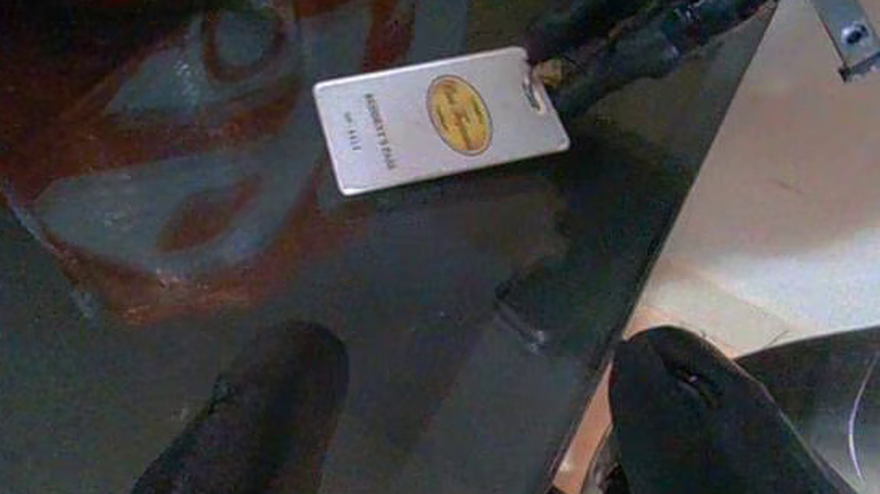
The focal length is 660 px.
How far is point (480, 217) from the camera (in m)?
0.24
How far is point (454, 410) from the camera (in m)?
0.21
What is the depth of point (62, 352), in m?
0.21
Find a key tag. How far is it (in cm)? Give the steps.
Location: (456, 115)
Endpoints: (326, 140), (546, 95)
Size in pixels = sqrt((546 - 326)^2 + (140 - 95)^2) = 225 px
Actual size: about 8.6 cm
Distance = focal length * actual size / size in pixels = 660 * 8.6 / 225 = 25.2 cm
